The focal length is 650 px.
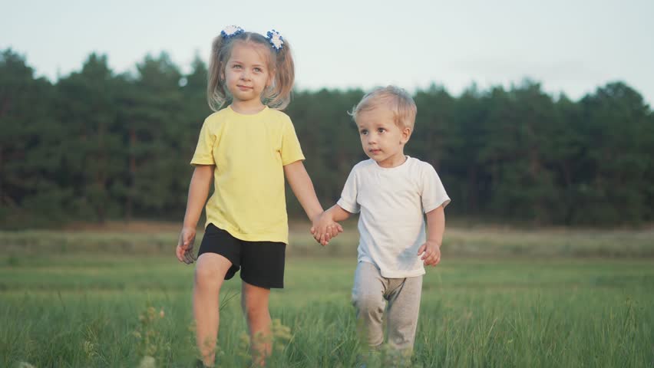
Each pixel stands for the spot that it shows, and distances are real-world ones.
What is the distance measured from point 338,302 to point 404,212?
412 cm

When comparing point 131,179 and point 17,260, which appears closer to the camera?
point 17,260

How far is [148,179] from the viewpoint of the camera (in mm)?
41188

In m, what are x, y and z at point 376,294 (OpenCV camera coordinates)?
(0.25, 0.56, 3.27)

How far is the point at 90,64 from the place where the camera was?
4153 cm

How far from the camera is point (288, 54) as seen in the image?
365 centimetres

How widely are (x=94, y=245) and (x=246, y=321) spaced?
2797 centimetres

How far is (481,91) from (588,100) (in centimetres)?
1659

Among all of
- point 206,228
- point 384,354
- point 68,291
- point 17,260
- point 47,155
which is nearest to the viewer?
point 384,354

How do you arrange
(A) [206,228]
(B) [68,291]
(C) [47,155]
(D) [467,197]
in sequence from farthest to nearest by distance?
(D) [467,197] → (C) [47,155] → (B) [68,291] → (A) [206,228]

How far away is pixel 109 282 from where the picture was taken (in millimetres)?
14797

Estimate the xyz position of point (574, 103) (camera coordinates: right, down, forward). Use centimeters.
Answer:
(1874, -607, 4897)

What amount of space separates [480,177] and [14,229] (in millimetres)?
34209

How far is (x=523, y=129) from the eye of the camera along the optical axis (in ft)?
146

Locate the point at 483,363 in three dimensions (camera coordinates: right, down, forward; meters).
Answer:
(0.74, 0.85, 3.07)

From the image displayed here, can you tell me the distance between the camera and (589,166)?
152ft

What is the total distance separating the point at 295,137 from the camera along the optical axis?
3.60 meters

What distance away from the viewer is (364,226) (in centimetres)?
343

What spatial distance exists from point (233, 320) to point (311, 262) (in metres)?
19.7

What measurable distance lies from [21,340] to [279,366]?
1823mm

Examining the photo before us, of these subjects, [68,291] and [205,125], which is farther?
[68,291]

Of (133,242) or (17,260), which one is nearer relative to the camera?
(17,260)

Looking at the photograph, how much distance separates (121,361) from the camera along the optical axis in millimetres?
2908
